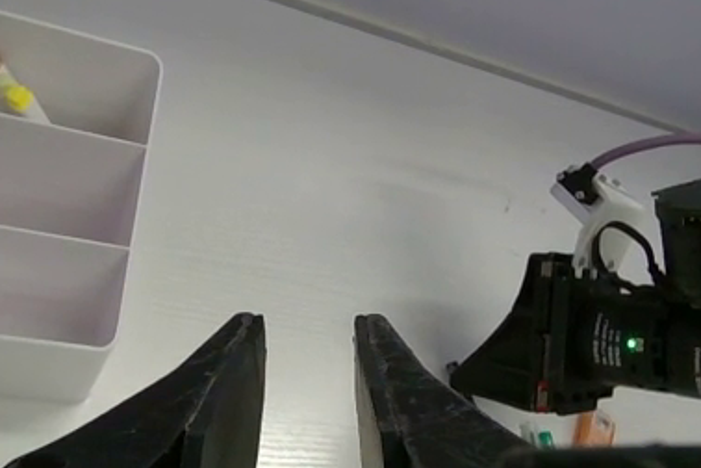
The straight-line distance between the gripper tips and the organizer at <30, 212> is 31.0 cm.
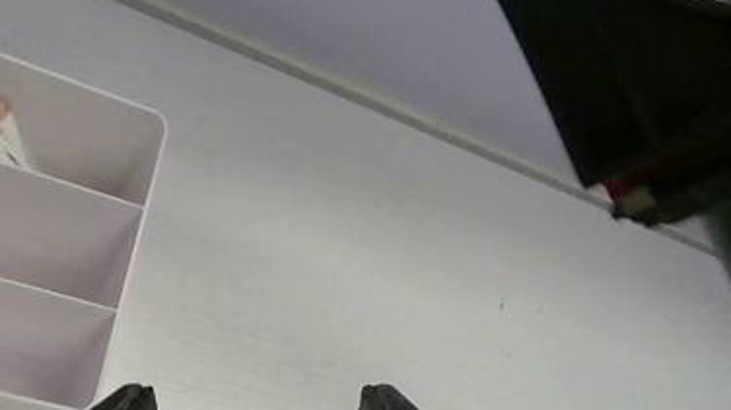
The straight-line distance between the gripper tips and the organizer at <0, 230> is 28.6 cm.
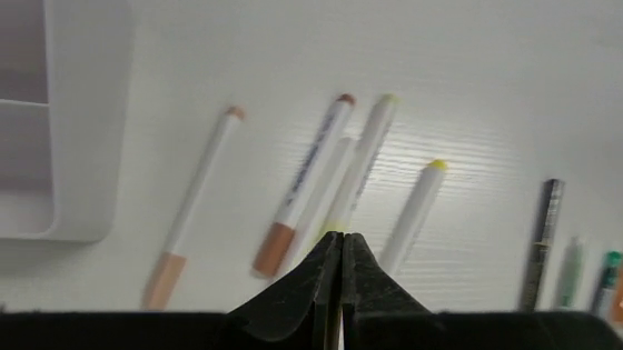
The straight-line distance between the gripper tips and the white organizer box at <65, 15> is 13.3 cm.
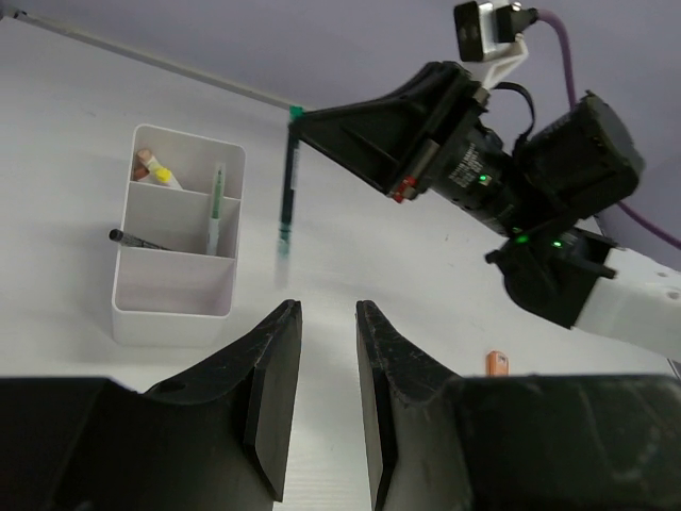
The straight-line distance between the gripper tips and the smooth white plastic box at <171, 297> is 28.9 cm.
